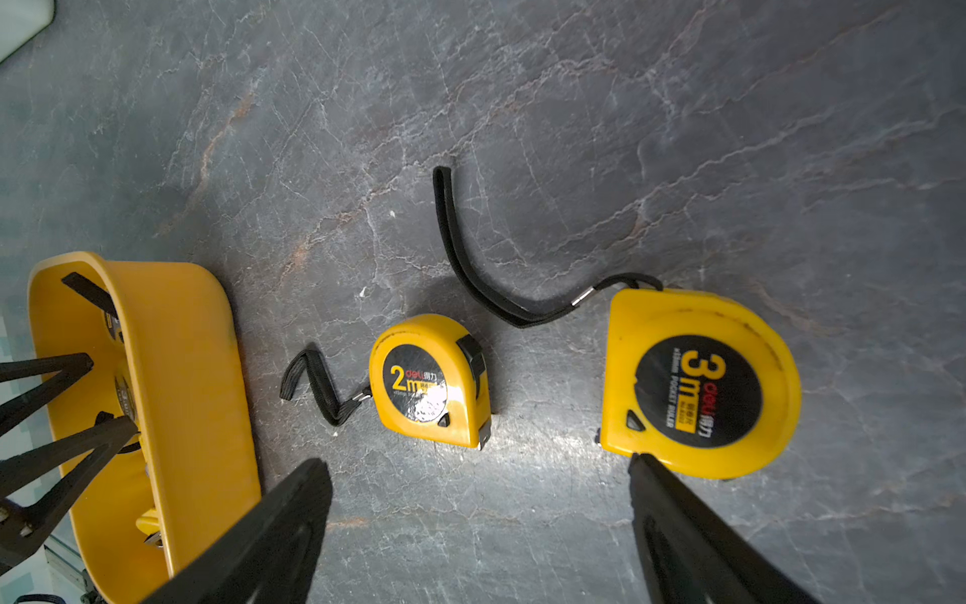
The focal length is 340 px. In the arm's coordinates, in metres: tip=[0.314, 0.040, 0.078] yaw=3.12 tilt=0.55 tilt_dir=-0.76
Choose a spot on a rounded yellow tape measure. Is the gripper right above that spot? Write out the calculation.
Rounded yellow tape measure: at (702, 386)
Spot straight below the gripper: (541, 392)
Error right in the image ≈ 0.059 m
Error up in the image ≈ 0.021 m
Image right, in the arm's axes = (cos(yaw), sin(yaw)) = (cos(3.12), sin(3.12)) = (-1.000, 0.022)
Image up, in the arm's axes = (-sin(yaw), cos(yaw)) = (-0.022, -1.000)
Move = error right × image right + error up × image up = 0.059 × (-1.000, 0.022) + 0.021 × (-0.022, -1.000) = (-0.059, -0.020) m
New position = tip + move = (0.314, 0.040) + (-0.059, -0.020) = (0.255, 0.020) m
Distance to move = √((-0.059)² + (-0.020)²) = 0.062 m
Lined up (within 0.02 m)? 0.062 ≥ 0.02, so no
